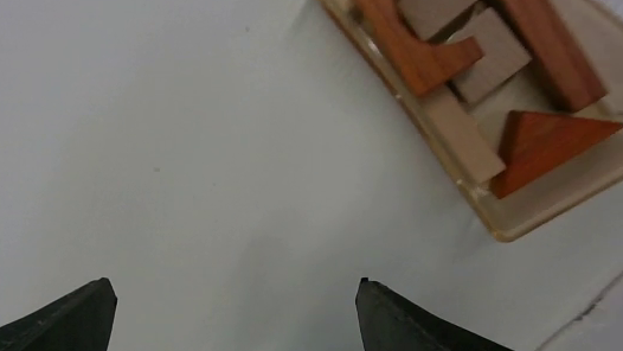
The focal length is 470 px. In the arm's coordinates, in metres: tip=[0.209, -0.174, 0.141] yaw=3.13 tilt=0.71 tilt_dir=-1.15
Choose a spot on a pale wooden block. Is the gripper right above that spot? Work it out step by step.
Pale wooden block: pixel (506, 56)
Spot straight below the gripper: (324, 206)
Offset right in the image ~ 0.087 m
Offset up in the image ~ 0.078 m
Image right, in the arm's axes = (cos(yaw), sin(yaw)) = (cos(3.13), sin(3.13)) = (-1.000, 0.012)
Image up, in the arm's axes = (-sin(yaw), cos(yaw)) = (-0.012, -1.000)
Move = offset right * image right + offset up * image up = 0.087 * (-1.000, 0.012) + 0.078 * (-0.012, -1.000) = (-0.088, -0.077) m
Goal = tip + move = (0.209, -0.174) + (-0.088, -0.077) = (0.121, -0.251) m
Distance to move = sqrt((-0.088)**2 + (-0.077)**2) = 0.117 m
Lined up (within 0.02 m)? 0.117 >= 0.02, so no
